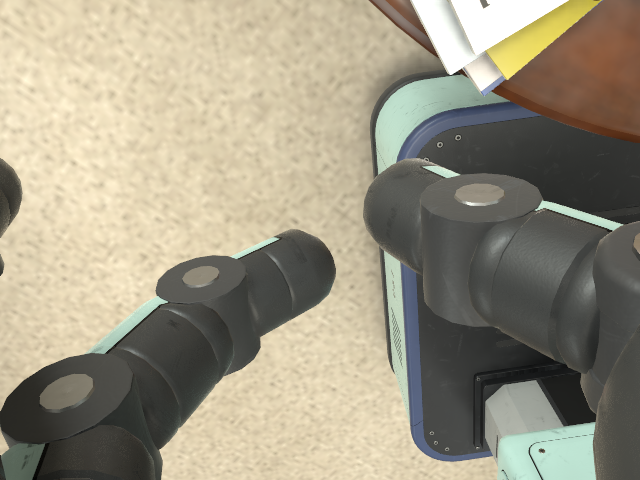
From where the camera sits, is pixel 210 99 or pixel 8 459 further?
pixel 210 99

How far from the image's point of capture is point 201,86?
889mm

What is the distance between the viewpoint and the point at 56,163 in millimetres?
924

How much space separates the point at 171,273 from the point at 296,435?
114.2 centimetres

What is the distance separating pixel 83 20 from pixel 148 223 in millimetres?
315

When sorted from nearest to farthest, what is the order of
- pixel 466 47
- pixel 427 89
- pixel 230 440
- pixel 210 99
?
pixel 466 47 → pixel 427 89 → pixel 210 99 → pixel 230 440

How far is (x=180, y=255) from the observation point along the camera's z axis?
39.88 inches

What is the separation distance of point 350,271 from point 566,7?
71.8cm

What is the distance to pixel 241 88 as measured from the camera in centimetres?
89.5

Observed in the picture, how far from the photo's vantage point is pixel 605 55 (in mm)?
410

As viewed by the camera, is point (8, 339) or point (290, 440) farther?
point (290, 440)

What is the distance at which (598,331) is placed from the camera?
3.84 inches

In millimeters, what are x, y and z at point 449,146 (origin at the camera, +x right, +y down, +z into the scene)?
(146, -105, 687)

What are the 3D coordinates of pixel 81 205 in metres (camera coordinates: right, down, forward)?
(-0.375, -0.054, 0.958)

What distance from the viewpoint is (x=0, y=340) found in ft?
3.480

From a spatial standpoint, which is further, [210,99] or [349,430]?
[349,430]

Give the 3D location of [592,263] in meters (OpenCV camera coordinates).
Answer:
(0.044, 0.004, 0.098)

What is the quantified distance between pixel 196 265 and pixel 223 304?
1.7 centimetres

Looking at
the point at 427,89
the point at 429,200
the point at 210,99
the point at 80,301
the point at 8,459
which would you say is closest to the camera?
the point at 8,459

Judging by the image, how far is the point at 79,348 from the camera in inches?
42.59

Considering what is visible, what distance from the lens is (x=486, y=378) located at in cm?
84.0

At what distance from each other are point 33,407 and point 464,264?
8.3 cm

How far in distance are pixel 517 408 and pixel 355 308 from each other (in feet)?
1.210
